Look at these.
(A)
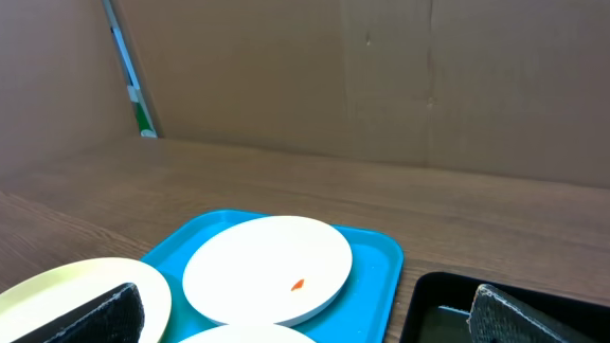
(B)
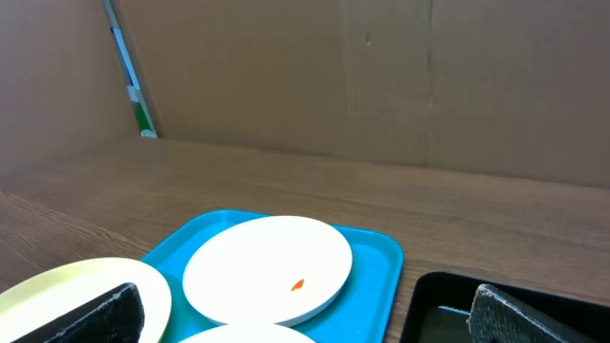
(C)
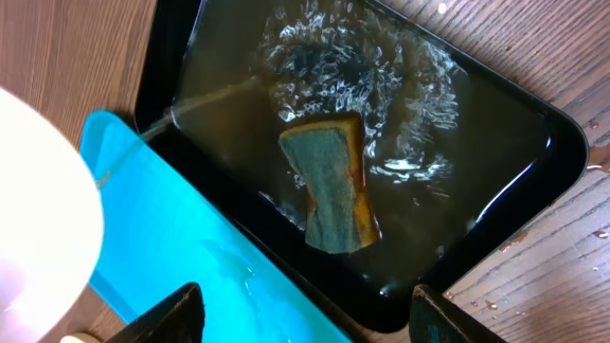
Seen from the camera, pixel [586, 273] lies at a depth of 205 millimeters.
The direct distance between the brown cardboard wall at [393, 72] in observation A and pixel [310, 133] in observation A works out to 217 millimeters.
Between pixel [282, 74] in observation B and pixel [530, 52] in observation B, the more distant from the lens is pixel [282, 74] in observation B.
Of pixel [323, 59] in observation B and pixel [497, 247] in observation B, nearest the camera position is pixel [497, 247] in observation B.
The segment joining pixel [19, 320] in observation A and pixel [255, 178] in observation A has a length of 398 millimeters.
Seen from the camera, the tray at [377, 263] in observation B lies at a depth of 391 millimeters.
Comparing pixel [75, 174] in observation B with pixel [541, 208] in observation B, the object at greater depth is pixel [75, 174] in observation B.
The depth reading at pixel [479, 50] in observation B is 510 millimeters.
